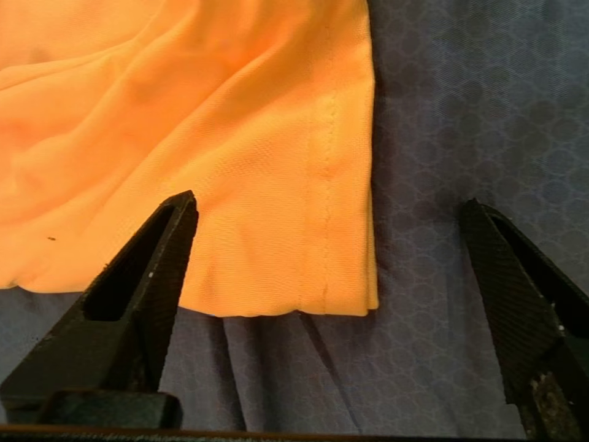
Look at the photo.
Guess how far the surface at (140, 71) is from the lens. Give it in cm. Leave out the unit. 14.2
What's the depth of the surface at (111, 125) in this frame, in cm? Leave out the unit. 15.8
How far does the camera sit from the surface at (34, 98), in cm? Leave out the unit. 17.9
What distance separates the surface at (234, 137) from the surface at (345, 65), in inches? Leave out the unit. 1.8
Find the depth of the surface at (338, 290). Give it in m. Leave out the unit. 0.132
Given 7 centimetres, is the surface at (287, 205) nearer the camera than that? No.
